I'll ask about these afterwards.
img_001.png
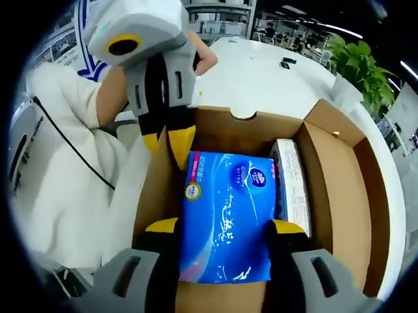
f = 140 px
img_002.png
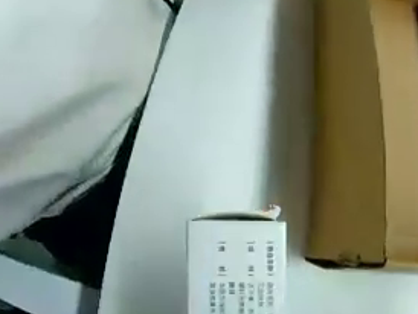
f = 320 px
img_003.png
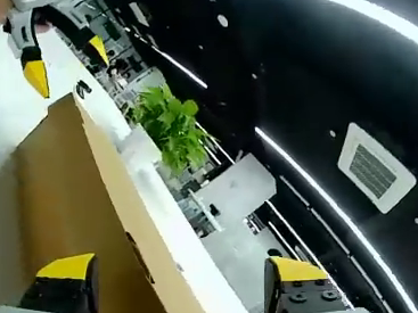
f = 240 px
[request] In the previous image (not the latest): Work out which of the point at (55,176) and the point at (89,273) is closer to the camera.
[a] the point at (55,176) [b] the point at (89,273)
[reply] [a]
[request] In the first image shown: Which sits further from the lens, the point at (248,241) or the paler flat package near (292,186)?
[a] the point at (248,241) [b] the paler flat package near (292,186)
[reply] [b]
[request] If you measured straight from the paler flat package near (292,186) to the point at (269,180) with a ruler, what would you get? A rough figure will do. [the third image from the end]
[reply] 1 inch
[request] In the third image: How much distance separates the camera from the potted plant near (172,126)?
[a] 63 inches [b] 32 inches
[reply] [b]
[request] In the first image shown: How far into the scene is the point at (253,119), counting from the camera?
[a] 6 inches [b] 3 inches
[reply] [a]
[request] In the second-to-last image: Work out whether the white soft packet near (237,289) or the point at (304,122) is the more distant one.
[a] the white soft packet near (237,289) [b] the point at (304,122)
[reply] [b]
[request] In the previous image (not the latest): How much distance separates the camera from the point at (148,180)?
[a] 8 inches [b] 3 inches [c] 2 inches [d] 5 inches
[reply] [a]
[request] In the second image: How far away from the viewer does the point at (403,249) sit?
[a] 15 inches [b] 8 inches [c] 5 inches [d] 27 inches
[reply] [b]
